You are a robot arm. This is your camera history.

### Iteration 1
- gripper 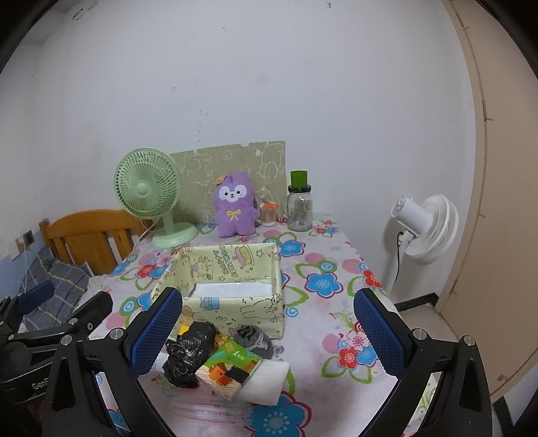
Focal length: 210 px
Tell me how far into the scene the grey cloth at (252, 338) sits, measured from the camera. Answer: 0.249 m

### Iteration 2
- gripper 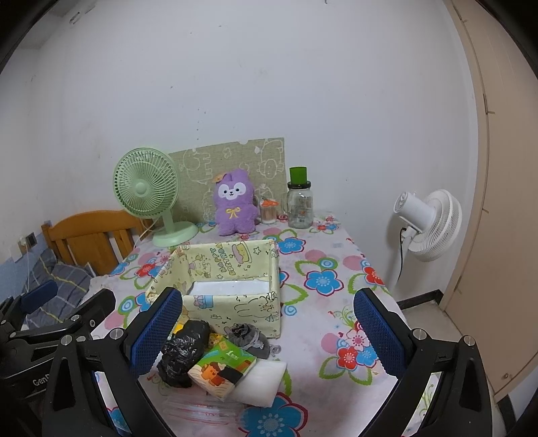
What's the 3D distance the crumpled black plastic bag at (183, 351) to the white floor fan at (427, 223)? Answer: 0.791 m
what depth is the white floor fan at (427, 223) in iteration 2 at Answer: 0.579 m
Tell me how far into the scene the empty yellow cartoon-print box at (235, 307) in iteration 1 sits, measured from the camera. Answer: 0.261 m
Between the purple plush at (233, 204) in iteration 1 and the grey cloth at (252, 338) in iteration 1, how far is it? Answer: 0.456 m
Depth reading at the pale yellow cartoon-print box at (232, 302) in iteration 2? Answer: 0.251 m
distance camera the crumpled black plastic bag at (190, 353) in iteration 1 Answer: 0.213 m
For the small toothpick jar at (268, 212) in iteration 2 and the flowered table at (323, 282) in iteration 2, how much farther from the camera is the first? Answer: 0.282 m
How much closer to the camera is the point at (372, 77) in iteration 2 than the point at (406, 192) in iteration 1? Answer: 0.203 m
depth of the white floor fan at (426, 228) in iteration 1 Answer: 0.593 m
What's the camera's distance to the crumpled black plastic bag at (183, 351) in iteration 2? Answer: 0.209 m
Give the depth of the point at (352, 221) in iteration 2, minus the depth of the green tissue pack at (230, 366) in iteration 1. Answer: 0.579 m
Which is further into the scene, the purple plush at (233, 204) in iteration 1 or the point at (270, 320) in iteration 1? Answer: the purple plush at (233, 204) in iteration 1
